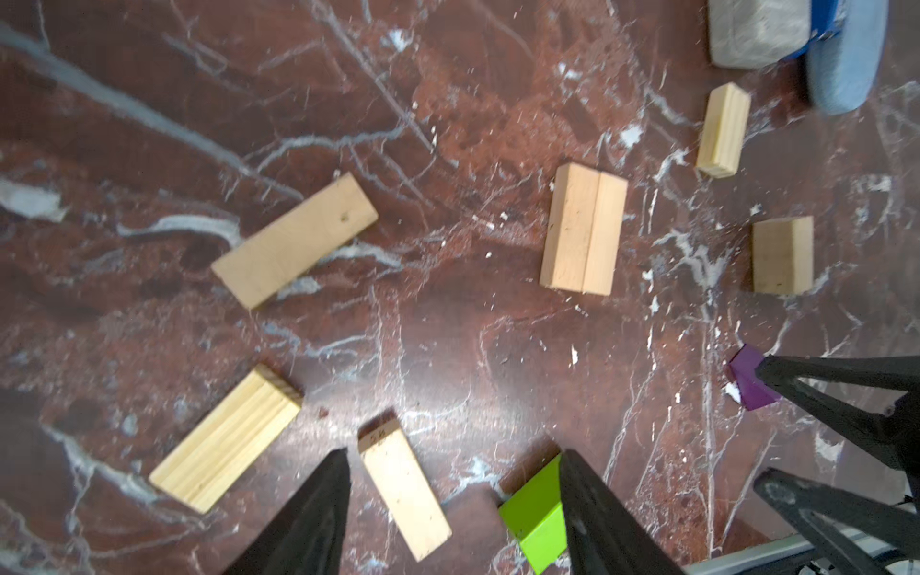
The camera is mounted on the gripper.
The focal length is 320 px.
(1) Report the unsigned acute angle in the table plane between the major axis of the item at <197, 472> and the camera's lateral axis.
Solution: 43°
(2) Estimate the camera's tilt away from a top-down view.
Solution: 21°
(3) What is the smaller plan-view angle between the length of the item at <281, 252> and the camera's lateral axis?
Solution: 35°
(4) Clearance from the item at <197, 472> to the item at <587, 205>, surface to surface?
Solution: 0.153 m
